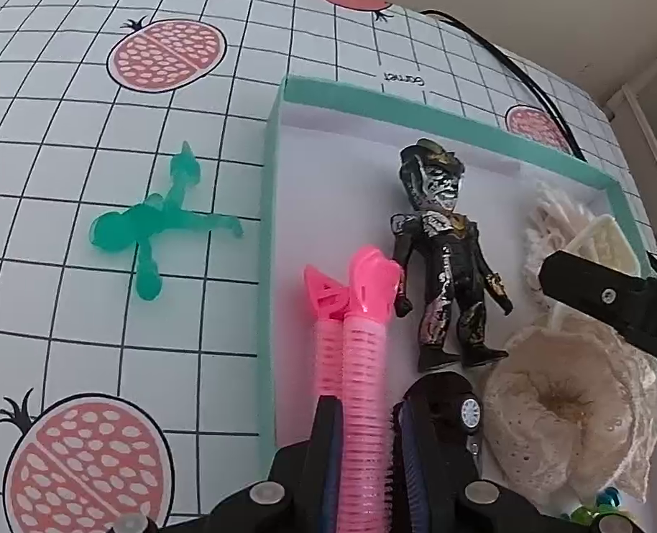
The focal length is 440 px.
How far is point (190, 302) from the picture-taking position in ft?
0.525

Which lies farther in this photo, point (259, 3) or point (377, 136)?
point (259, 3)

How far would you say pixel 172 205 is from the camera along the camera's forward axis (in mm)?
168

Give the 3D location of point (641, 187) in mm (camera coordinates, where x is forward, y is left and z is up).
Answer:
(383, -332, 92)

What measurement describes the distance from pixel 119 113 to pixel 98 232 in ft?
0.228

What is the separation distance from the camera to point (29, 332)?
13.4 centimetres

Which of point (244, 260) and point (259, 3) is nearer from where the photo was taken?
point (244, 260)

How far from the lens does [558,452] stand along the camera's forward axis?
150mm

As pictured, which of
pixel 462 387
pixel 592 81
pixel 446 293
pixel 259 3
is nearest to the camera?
pixel 462 387

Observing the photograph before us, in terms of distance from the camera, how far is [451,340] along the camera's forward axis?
173 mm

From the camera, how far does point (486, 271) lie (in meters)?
0.183

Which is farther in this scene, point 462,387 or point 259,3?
point 259,3

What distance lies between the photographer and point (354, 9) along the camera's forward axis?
11.09 inches

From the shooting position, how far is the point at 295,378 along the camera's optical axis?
15.5 centimetres

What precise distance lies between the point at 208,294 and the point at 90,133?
9.8 centimetres

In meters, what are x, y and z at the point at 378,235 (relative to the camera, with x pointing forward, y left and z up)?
(0.195, -0.022, 0.014)

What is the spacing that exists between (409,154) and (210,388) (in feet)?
0.418

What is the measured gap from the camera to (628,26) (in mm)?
349

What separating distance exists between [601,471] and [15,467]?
0.227 m

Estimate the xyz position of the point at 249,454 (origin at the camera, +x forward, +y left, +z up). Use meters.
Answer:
(0.142, 0.029, -0.065)

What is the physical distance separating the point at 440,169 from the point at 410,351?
0.256 ft

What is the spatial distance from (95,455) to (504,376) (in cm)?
15.8

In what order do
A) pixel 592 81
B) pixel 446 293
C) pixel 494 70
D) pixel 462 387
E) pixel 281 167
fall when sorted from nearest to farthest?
pixel 462 387 → pixel 446 293 → pixel 281 167 → pixel 494 70 → pixel 592 81
